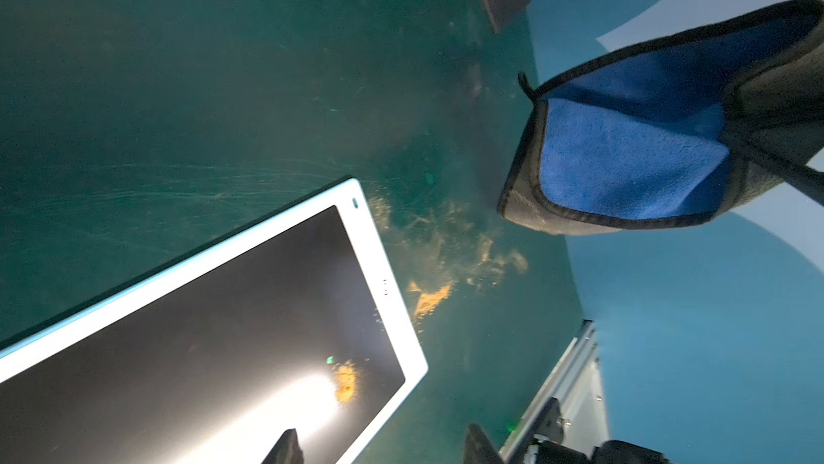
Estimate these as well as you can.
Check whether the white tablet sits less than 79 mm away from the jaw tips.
no
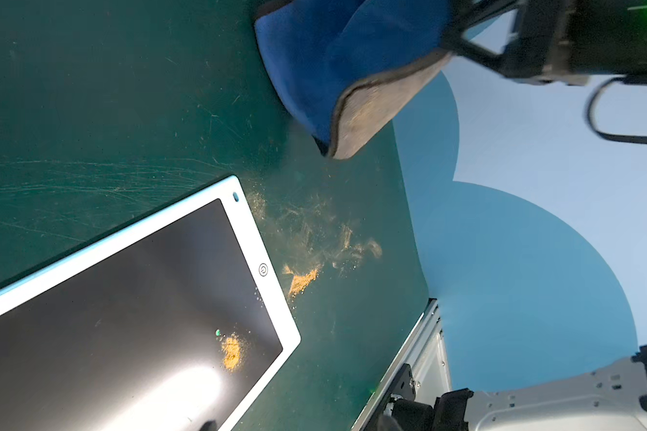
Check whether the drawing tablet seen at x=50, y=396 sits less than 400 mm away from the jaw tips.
yes
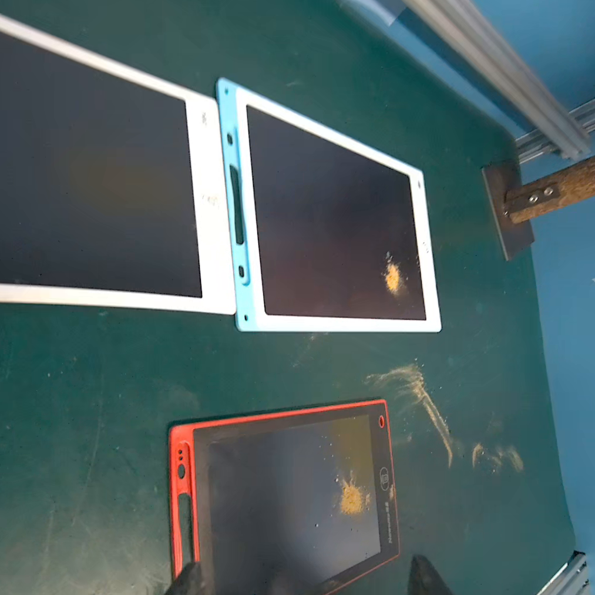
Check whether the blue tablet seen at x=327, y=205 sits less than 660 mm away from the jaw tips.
yes
